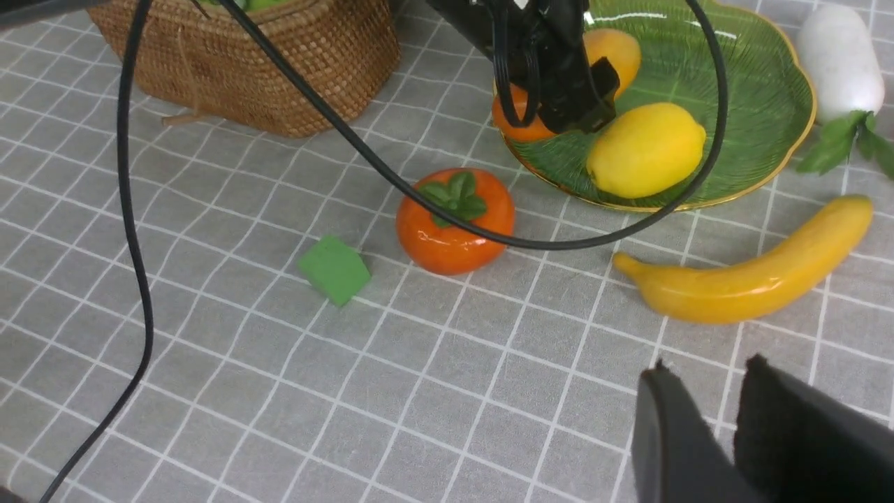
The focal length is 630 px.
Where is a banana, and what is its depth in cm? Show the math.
Position in the image: (754, 272)
Opposite edges: (642, 296), (860, 242)
Size in pixels = sqrt((860 - 642)^2 + (296 - 242)^2) = 225 px
Real size: about 15.3 cm
Distance from the camera = focal length * real size / size in pixels = 630 * 15.3 / 225 = 42.8 cm
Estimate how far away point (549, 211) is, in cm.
50.4
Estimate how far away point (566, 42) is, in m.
0.376
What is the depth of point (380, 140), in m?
0.565
